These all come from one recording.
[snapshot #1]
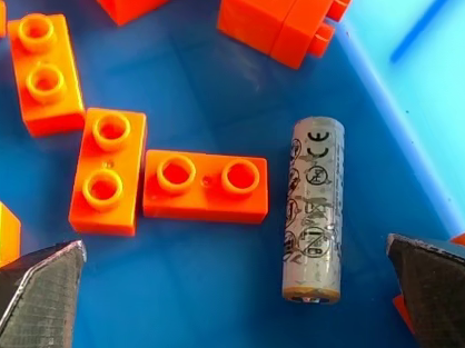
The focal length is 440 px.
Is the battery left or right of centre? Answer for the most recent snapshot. right
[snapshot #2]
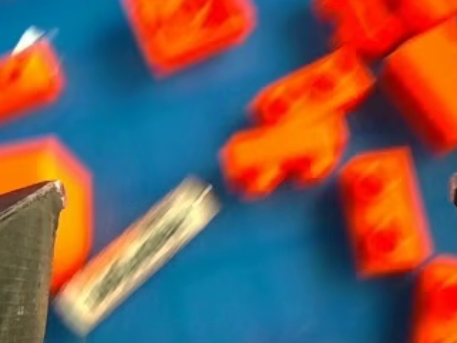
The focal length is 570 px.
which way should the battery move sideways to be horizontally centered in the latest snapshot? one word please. right
